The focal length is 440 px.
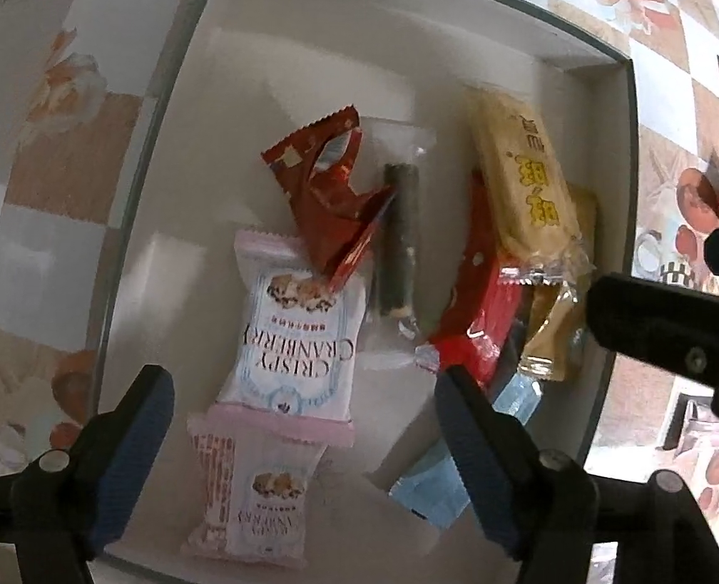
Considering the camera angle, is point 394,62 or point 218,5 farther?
point 394,62

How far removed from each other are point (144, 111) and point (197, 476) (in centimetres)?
16.6

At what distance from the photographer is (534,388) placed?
0.597ft

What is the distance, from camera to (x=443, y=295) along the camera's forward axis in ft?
0.61

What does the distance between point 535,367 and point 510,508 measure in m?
0.12

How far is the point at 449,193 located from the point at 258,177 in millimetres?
82

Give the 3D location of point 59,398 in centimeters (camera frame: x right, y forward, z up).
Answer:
(-13.6, 16.4, -5.3)

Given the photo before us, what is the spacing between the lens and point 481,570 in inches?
7.74

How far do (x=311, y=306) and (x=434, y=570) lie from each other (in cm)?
15.4

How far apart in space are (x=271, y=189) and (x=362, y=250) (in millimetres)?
48

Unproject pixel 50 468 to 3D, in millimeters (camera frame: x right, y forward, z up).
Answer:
(-57, 63, -35)

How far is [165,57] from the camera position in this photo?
0.17 metres

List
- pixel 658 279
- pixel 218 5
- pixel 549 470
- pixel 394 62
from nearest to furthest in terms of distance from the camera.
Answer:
pixel 549 470
pixel 218 5
pixel 394 62
pixel 658 279

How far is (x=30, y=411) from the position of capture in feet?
0.53

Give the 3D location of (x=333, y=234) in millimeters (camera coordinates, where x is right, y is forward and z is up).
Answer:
(-9, 152, 20)

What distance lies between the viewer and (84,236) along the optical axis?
0.17 metres

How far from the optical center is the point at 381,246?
173 mm

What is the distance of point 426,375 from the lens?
0.610ft

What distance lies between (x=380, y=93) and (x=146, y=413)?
0.16 meters

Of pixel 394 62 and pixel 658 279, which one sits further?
pixel 658 279

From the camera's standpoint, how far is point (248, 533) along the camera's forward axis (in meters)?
0.16

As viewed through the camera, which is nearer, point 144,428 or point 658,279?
point 144,428

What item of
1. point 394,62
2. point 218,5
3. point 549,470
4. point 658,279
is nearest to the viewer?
point 549,470
